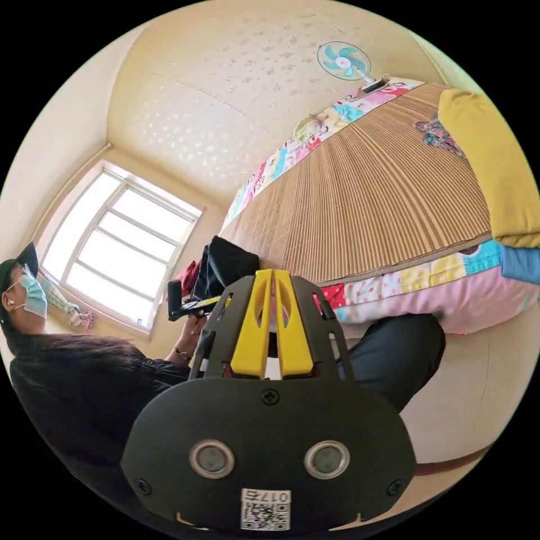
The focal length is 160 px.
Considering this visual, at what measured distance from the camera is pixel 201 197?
2.254m

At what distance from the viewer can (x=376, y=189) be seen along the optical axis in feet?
1.118

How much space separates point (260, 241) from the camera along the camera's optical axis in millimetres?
765

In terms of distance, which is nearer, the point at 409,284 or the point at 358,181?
the point at 409,284

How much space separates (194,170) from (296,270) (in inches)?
94.22

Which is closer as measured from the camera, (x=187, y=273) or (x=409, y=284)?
(x=409, y=284)

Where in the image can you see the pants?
(225, 264)

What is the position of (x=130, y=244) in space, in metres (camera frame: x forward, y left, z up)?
(1.675, 1.962, 0.425)

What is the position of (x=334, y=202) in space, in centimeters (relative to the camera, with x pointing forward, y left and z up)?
(45.2, -20.7, 23.4)

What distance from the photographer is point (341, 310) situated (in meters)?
0.319

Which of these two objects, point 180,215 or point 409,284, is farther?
point 180,215

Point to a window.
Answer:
(124, 247)

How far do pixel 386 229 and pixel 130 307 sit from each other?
2520 millimetres

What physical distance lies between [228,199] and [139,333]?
232.5 cm

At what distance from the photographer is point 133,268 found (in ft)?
5.512

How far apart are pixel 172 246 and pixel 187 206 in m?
0.682

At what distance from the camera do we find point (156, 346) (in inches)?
62.37

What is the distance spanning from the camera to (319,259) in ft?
1.373

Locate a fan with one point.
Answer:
[343,61]

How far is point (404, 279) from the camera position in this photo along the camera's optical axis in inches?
9.09
